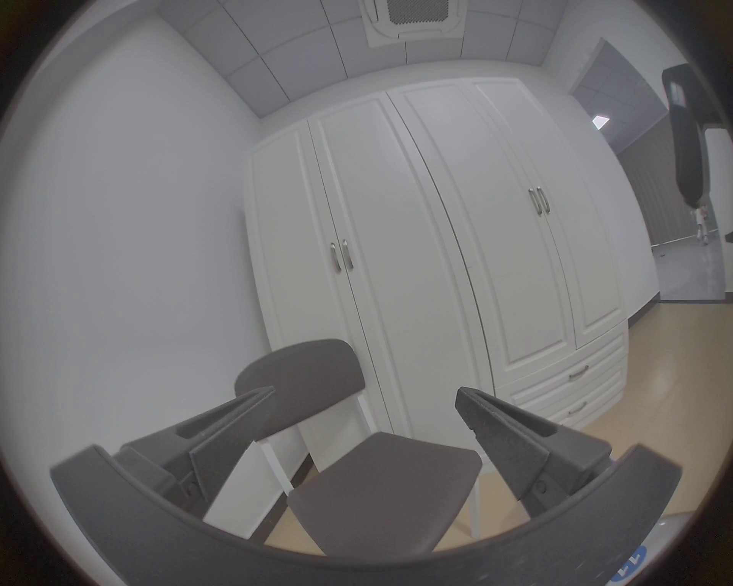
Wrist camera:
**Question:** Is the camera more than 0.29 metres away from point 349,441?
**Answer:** Yes.

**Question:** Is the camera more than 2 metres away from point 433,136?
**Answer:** No.

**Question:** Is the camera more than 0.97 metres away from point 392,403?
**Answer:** No.

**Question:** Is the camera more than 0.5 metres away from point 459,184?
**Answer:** Yes.

